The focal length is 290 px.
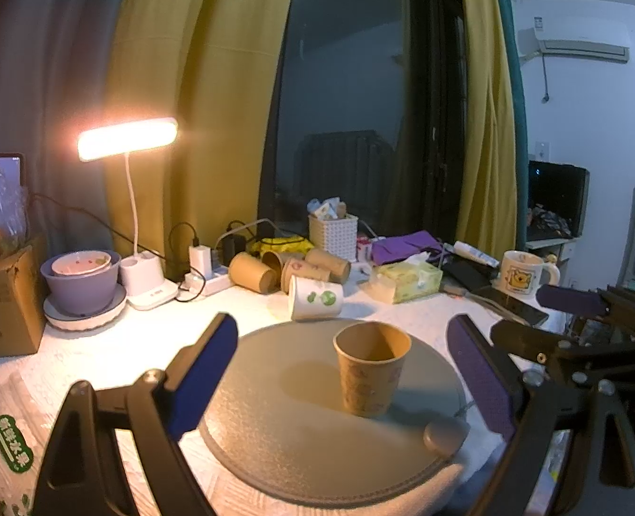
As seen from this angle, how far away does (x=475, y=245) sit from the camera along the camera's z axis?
3.719 ft

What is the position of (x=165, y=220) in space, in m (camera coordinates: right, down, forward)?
(-0.304, -0.069, 0.516)

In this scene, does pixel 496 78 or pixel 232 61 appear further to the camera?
pixel 496 78

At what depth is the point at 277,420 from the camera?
25.9 cm

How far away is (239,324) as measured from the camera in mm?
445

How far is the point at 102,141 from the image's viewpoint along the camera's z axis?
0.28m

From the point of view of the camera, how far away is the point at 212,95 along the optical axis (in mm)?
476

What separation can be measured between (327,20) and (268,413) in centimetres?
102.4

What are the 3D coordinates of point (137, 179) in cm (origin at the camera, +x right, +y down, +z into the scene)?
(-32.9, -13.5, 43.7)

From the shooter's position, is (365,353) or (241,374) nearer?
(365,353)

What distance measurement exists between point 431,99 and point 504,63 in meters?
0.44

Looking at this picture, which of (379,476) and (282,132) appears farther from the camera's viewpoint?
(282,132)

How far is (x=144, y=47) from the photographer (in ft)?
1.09

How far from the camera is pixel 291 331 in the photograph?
1.400 feet

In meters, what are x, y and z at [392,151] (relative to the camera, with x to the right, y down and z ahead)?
(0.315, -0.454, 1.146)

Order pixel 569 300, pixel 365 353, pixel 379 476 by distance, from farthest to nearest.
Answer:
pixel 365 353
pixel 379 476
pixel 569 300

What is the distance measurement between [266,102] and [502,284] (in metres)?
0.64

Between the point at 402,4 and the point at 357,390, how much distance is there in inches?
59.27

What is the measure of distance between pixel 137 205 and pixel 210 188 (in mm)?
159

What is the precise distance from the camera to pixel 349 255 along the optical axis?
720mm

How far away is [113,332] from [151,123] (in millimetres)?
316

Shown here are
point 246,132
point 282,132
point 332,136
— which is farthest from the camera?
point 332,136

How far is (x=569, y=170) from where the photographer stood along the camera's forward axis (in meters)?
1.23
